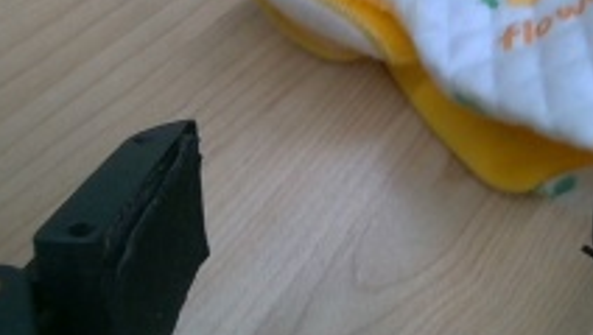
| pixel (359, 135) camera depth | 184 mm. |
| camera-to-pixel (213, 46) distance | 198 mm. |
| estimated 3D distance, pixel (359, 135) to pixel (149, 146) | 101 mm. |
| pixel (356, 90) / pixel (213, 46) distance | 49 mm. |
| spatial distance pixel (250, 85) to pixel (227, 101) | 9 mm. |
| depth of pixel (149, 146) | 92 mm. |
| pixel (356, 90) depth (from camera) | 190 mm. |
